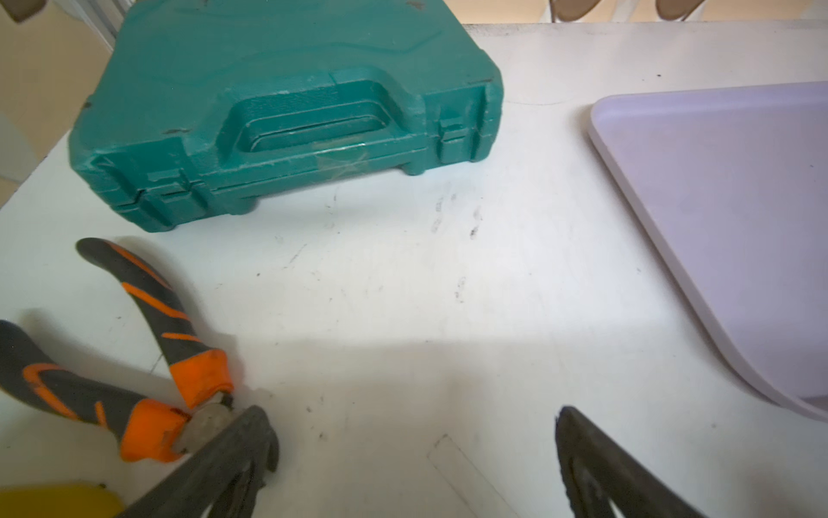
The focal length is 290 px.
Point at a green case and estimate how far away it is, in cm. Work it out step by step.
Position in the image: (248, 99)
Edge pixels: (79, 115), (500, 115)
Size in pixels = 500 - 79 = 421 px
True size: about 23.3 cm
Distance from the camera = focal length * true size / size in pixels = 290 * 23.3 / 421 = 16.0 cm
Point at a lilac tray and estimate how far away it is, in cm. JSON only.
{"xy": [717, 159], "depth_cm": 21.5}
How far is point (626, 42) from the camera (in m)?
0.308
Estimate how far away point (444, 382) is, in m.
0.139
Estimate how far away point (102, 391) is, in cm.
12.2
